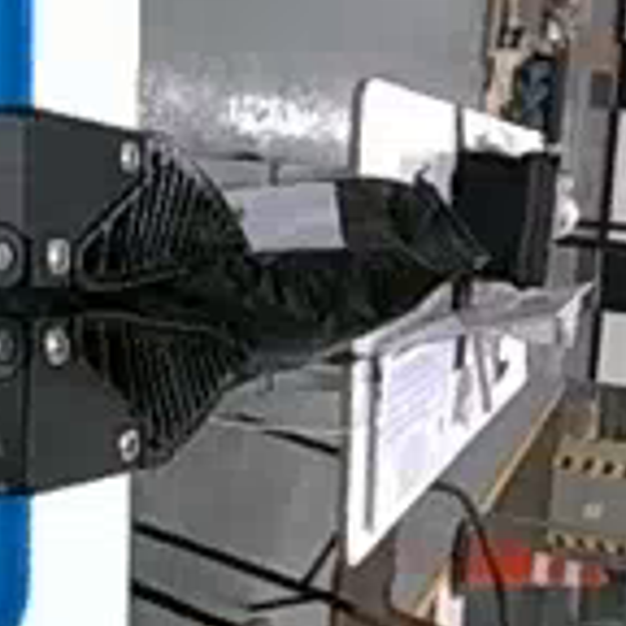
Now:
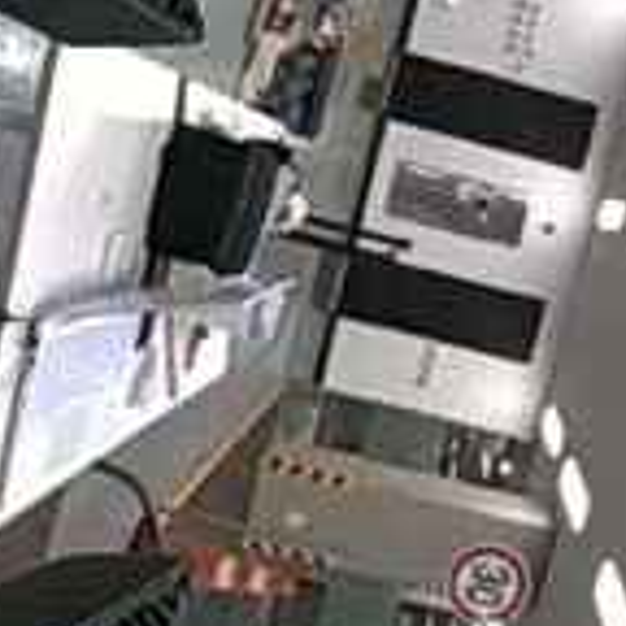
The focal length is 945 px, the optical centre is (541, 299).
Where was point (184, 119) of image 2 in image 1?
[465, 146]
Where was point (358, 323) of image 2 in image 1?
[622, 315]
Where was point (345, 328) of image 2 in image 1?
[610, 321]
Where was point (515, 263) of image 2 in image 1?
out of view
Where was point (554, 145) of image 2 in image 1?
out of view
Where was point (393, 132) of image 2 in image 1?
out of view
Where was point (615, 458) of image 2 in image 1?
out of view
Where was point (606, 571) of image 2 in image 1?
out of view
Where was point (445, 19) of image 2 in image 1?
out of view
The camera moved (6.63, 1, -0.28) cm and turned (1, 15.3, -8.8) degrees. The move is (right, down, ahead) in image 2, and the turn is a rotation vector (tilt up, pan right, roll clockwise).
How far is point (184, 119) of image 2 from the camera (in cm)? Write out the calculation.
In image 1: (465, 146)
Lens distortion: small
Corrected for the turn = (465, 146) rotated by (-1, -15.3, 8.8) degrees = (226, 124)
Shift in x = 226 − 184 = 42 px
Pixels from centre = 226 − 541 = -315 px
Depth = (focal length × move right − pixels from centre × move ahead) / shift = (945 × 6.63 − (-315) × (-0.28)) / 42 = (6265.35 − 88.2) / 42 = 6177.15 / 42 = 147.1 cm
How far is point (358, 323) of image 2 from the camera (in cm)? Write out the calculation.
In image 1: (622, 315)
Lens distortion: small
Corrected for the turn = (622, 315) rotated by (-1, -15.3, 8.8) degrees = (364, 325)
Shift in x = 364 − 358 = 6 px, too small to triangulate
Depth ≈ 955.0 cm
